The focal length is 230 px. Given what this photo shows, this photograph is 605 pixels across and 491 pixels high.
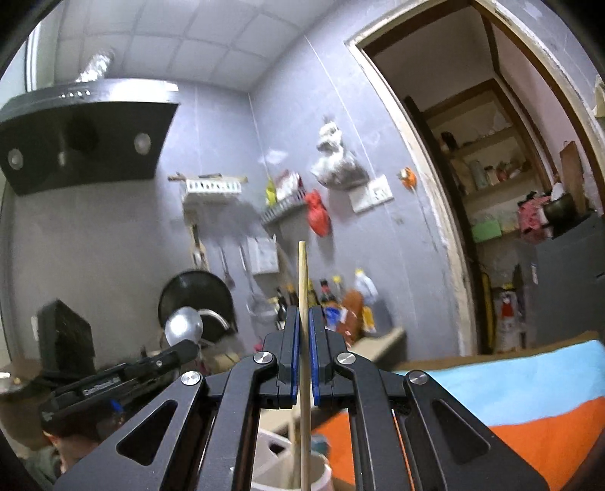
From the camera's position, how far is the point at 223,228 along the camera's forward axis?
100.3cm

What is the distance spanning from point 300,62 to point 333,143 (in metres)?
0.65

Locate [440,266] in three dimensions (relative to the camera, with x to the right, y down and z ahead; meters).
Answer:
(0.458, 0.046, 0.659)

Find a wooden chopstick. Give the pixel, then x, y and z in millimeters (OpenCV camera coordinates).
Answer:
(303,280), at (2, 17, 144)

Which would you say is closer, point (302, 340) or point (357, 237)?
point (302, 340)

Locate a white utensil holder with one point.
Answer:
(321, 468)

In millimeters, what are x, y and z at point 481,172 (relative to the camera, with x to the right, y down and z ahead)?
(1485, -658, 1385)

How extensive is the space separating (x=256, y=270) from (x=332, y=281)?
33.5 cm

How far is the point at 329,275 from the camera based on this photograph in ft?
3.31

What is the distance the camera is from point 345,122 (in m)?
0.84

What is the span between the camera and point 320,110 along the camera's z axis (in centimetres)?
91.8

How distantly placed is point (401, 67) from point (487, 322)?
208.7cm

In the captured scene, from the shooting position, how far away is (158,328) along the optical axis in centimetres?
71.2

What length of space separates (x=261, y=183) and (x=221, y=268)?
1.731 feet

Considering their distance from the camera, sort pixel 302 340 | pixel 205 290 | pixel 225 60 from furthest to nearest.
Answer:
pixel 225 60
pixel 205 290
pixel 302 340

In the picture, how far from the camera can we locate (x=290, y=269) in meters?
1.15

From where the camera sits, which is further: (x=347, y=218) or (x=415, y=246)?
(x=347, y=218)

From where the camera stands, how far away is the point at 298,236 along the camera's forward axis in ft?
3.68

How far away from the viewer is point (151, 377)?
13.4 cm
